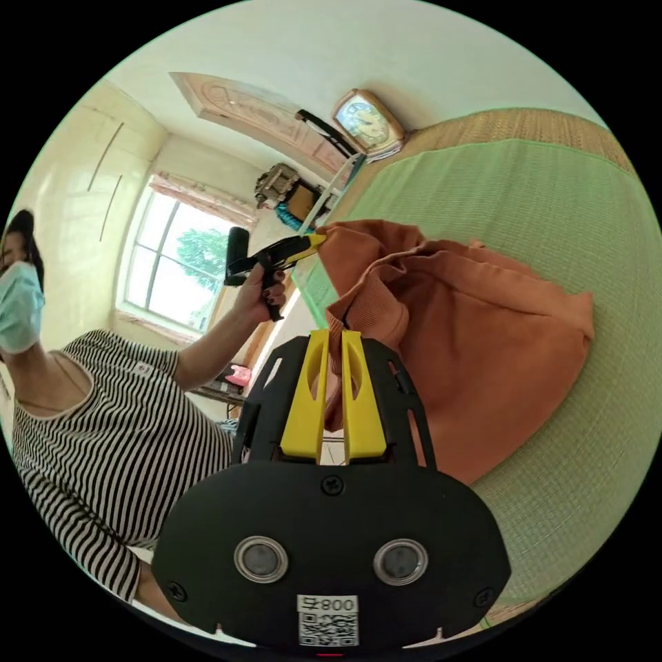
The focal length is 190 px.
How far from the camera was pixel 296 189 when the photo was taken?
2.042 meters

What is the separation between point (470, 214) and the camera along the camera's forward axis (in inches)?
11.20

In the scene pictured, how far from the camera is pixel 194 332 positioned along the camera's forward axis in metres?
3.391

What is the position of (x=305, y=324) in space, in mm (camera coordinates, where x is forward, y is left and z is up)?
(2437, 376, 158)

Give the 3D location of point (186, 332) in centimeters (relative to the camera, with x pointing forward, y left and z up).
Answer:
(332.2, 306.0, 8.5)

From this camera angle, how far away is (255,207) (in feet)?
8.264

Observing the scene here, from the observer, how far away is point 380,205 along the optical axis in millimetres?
602

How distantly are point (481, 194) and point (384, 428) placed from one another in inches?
18.96

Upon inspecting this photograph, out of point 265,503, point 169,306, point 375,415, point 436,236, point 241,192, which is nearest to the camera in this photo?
point 265,503

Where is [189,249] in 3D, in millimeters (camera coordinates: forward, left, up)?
(2623, 2537, 1512)

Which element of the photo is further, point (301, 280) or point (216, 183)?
point (216, 183)

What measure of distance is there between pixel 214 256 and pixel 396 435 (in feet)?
12.397

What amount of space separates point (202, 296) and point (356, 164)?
136.39 inches

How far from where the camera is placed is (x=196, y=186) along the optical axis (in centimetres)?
199.3

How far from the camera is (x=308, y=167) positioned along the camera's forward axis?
164.9 centimetres

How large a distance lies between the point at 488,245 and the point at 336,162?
6.437 feet

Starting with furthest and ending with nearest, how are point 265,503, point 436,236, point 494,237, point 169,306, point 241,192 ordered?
1. point 169,306
2. point 241,192
3. point 436,236
4. point 494,237
5. point 265,503

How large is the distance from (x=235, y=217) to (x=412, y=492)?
3496 mm

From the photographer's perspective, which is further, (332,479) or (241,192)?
(241,192)

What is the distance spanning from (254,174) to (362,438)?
358.1cm

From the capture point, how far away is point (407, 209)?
1.526 ft

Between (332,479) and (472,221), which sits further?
(472,221)

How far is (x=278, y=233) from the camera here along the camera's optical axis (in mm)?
2892
